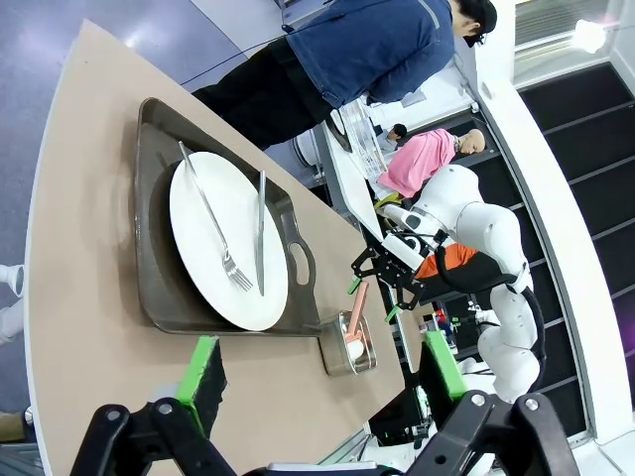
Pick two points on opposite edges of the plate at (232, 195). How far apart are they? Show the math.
Physical span ~ 24.7 cm
Edges: (190, 156), (266, 328)
Span in the image = sqrt((266 - 190)**2 + (328 - 156)**2) = 188 px
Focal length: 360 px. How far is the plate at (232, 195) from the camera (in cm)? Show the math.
Distance = focal length * physical span / span in the image = 360 * 24.7 / 188 = 47.3 cm
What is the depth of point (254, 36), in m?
2.80
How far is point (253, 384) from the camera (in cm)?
43.3
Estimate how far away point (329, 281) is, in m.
0.83
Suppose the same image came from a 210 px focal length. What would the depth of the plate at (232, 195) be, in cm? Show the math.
Distance = focal length * physical span / span in the image = 210 * 24.7 / 188 = 27.6 cm
